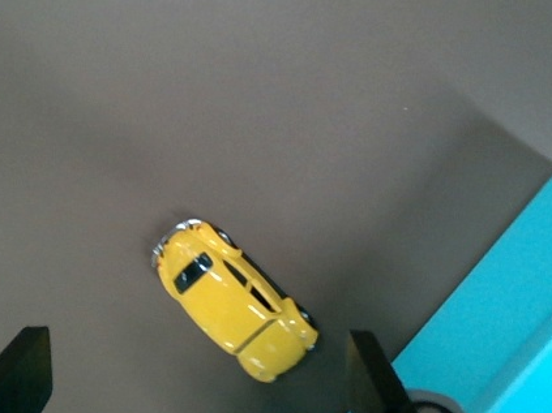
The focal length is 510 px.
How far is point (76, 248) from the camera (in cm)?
31.2
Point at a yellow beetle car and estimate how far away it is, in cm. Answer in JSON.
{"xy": [231, 300], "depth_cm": 28.2}
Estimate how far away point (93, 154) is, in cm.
30.5
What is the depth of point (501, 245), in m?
0.292
